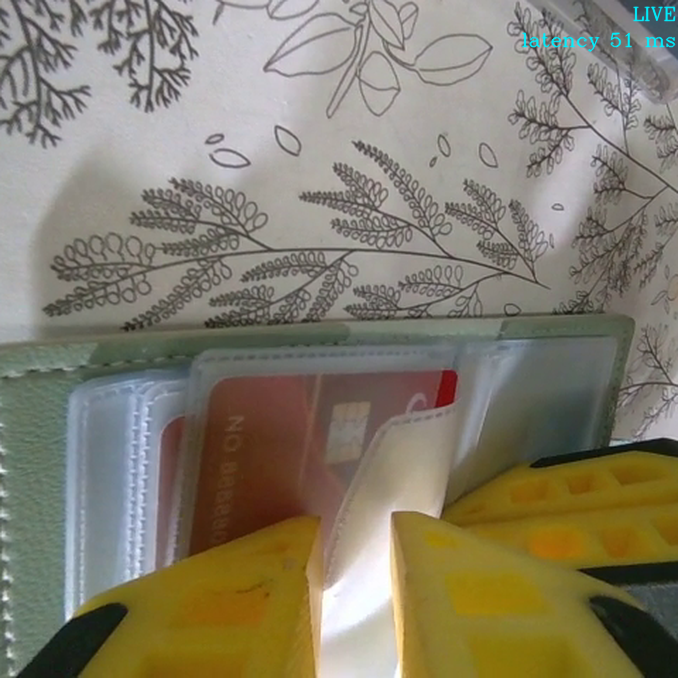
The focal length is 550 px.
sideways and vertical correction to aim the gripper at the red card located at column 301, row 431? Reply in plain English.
The horizontal and vertical correction to target the red card located at column 301, row 431 is 9 mm left and 19 mm up.
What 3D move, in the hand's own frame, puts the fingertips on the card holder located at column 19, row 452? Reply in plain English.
In the tool frame, the card holder located at column 19, row 452 is offset from the fingertips by 46 mm left, 26 mm up and 10 mm back.
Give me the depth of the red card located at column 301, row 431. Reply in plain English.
In this image, the depth of the red card located at column 301, row 431 is roughly 89 mm.
